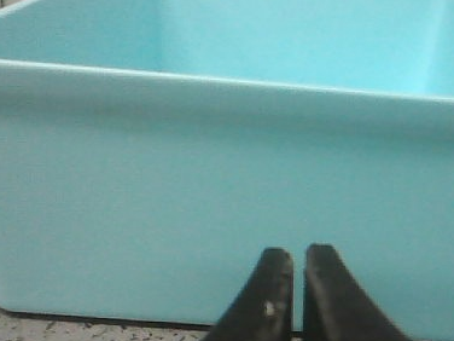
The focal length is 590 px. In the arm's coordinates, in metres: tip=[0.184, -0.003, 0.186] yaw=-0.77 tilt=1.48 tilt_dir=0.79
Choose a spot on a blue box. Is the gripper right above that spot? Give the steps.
Blue box: pixel (285, 173)
Where the gripper would land: below the picture
Offset right in the picture ≈ -0.001 m
Offset up in the picture ≈ 0.079 m
Picture right, in the arm's axes = (cos(yaw), sin(yaw)) = (cos(-0.77), sin(-0.77)) = (0.718, -0.696)
Picture up, in the arm's axes = (-sin(yaw), cos(yaw)) = (0.696, 0.718)
Move = offset right × picture right + offset up × picture up = -0.001 × (0.718, -0.696) + 0.079 × (0.696, 0.718) = (0.054, 0.057) m
New position = tip + move = (0.184, -0.003) + (0.054, 0.057) = (0.238, 0.054) m
Distance to move = √(0.054² + 0.057²) = 0.079 m
Lined up (within 0.02 m)? 0.079 ≥ 0.02, so no
